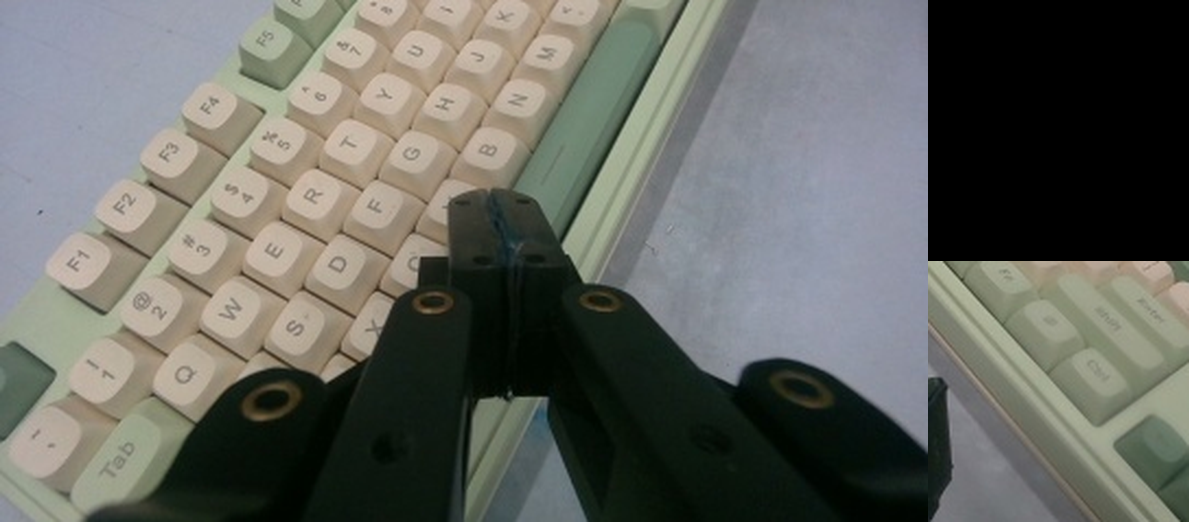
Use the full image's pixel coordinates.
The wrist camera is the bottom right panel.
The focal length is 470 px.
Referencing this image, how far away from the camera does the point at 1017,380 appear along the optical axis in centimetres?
14.9

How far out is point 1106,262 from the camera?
6.98 inches

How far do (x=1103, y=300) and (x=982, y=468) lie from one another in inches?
2.80

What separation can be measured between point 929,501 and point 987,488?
0.060m

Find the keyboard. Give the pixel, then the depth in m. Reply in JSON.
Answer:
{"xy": [1095, 298], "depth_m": 0.165}

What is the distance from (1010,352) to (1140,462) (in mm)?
53

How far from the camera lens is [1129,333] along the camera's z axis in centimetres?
16.0

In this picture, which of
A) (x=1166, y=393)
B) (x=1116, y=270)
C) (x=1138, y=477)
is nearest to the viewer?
(x=1138, y=477)

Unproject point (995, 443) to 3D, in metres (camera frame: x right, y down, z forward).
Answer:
(-0.021, 0.017, 0.155)

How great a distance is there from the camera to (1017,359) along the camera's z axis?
0.151m

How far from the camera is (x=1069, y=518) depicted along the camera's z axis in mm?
148

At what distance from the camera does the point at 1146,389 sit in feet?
0.508

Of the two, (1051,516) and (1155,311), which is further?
(1155,311)

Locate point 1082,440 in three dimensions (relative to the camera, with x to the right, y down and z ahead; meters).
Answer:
(0.007, 0.015, 0.141)

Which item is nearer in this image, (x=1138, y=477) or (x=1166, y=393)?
(x=1138, y=477)

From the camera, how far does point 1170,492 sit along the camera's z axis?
135 millimetres

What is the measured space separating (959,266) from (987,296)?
16mm

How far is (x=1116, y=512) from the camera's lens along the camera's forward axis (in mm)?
135
